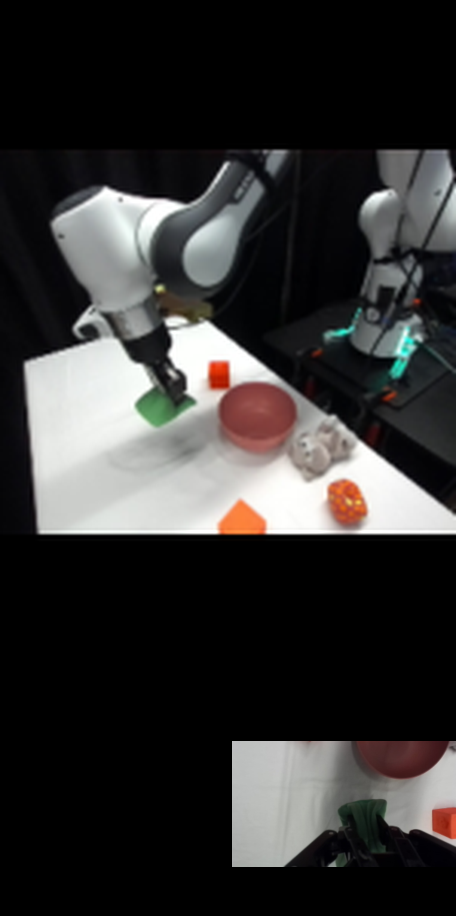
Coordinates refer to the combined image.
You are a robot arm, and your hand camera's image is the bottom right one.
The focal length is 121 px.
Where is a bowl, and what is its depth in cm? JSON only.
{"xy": [399, 758], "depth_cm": 27.3}
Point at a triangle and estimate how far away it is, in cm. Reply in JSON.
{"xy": [444, 822], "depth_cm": 26.7}
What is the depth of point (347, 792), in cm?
28.6
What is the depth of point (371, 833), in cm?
13.6
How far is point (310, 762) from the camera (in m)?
0.274
